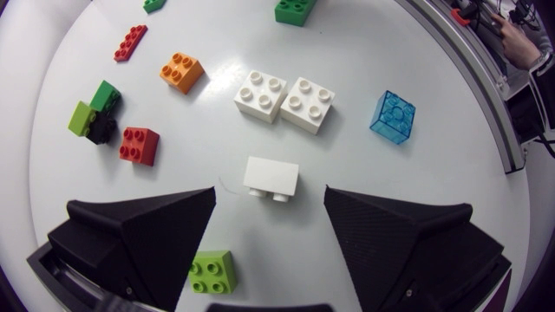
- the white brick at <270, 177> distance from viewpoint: 116mm
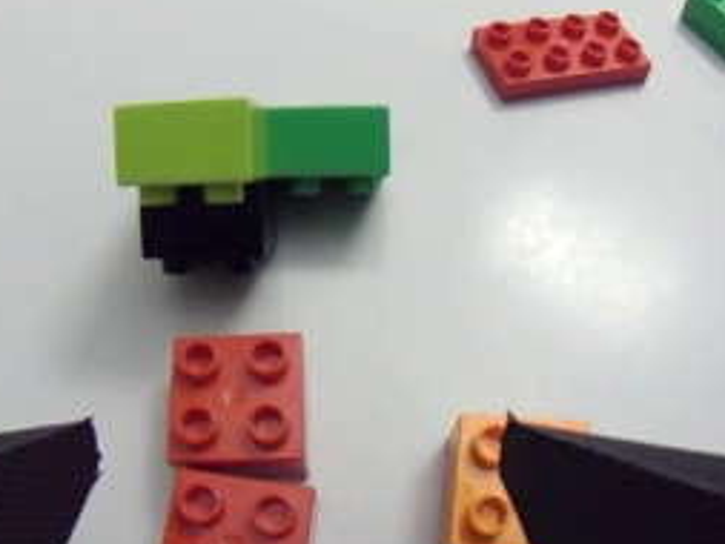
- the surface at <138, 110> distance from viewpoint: 136mm
